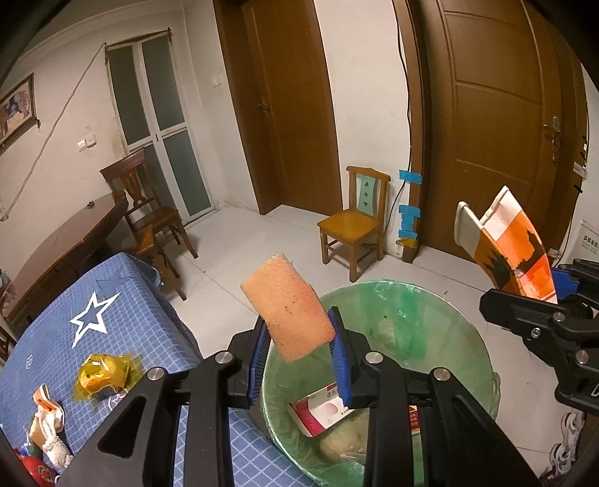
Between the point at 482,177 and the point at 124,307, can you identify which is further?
the point at 482,177

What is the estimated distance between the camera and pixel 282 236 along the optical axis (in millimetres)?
1616

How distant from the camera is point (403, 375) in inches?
2.56

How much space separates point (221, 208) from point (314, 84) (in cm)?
152.3

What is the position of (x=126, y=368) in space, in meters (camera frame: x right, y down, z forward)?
(-0.198, 0.128, 0.185)

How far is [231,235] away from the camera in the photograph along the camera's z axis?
1761 mm

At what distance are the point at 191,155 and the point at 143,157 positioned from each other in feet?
1.801

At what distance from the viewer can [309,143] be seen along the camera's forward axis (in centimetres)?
142.4

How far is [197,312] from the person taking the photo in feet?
3.810

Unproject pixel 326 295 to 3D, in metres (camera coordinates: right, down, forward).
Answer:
(0.032, 0.046, 0.264)

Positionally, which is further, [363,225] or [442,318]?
[363,225]

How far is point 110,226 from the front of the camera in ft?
2.430

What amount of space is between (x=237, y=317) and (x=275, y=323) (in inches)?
42.82

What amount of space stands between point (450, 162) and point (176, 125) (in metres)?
2.103

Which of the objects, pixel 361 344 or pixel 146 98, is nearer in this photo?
pixel 361 344

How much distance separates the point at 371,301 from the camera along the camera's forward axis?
0.272 meters

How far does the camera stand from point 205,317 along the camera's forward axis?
1132mm

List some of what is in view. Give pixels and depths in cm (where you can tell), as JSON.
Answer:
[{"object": "orange sponge block", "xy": [288, 306], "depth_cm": 10.0}, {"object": "green-lined trash bin", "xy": [460, 337], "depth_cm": 19.8}, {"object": "yellow wrapper", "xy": [102, 377]}, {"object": "red-and-white box", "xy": [321, 410], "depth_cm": 24.4}]
